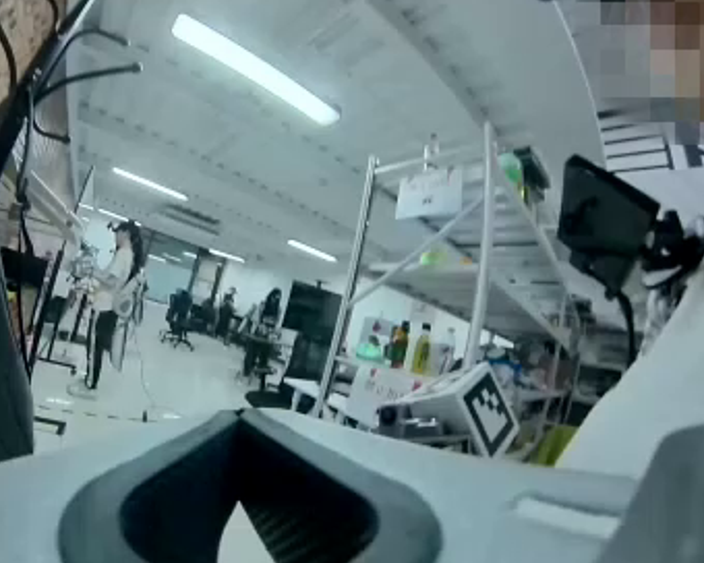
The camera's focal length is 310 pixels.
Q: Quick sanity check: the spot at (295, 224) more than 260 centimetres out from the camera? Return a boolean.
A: True
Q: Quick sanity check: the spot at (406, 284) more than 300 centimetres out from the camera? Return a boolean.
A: False
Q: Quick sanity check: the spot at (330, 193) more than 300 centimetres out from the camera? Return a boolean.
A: True
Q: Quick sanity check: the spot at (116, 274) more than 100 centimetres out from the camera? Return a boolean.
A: True
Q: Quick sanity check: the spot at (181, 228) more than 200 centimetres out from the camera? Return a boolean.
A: True
